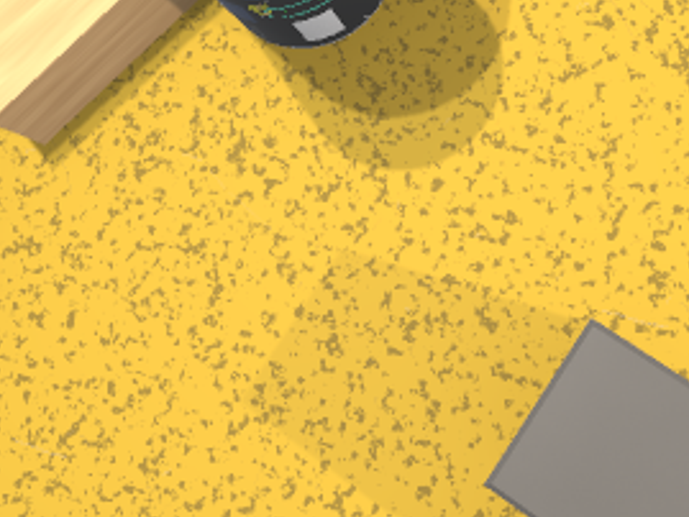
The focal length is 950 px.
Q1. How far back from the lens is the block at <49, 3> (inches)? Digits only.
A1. 10.7

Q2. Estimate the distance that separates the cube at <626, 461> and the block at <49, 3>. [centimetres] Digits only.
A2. 19.6

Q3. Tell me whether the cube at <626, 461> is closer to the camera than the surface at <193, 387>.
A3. Yep

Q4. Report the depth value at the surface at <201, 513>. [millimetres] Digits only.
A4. 274

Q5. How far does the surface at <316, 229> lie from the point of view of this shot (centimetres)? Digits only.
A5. 27.5

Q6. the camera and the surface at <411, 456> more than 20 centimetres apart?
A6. Yep

